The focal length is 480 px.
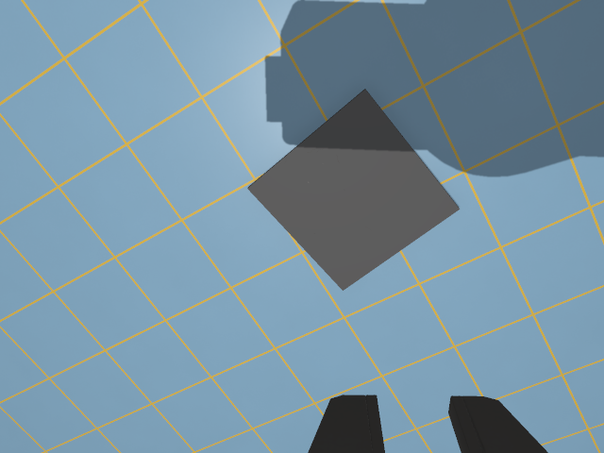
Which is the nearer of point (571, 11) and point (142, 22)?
point (571, 11)

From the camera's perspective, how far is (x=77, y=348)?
12.56 inches

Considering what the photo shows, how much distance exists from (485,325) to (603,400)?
0.096m

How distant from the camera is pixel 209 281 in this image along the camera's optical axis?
0.289 metres

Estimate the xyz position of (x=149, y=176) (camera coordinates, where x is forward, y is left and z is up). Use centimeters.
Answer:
(26.7, 8.3, 2.7)

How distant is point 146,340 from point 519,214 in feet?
0.774

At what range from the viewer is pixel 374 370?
0.303 metres

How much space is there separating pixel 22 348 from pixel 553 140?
343 mm

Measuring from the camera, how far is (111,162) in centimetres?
26.6

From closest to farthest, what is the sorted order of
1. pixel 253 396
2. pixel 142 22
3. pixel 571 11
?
pixel 571 11
pixel 142 22
pixel 253 396

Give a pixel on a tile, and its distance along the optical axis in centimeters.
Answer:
(354, 192), 25.5 centimeters

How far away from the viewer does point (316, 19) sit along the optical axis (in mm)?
226

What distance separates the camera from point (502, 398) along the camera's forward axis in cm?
30.1

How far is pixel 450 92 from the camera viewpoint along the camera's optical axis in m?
0.233

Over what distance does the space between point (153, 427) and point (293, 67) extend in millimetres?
261

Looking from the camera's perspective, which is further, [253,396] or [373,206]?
[253,396]

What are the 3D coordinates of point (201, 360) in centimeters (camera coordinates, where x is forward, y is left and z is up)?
(31.3, 6.4, -8.6)

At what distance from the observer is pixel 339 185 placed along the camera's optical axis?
0.833ft
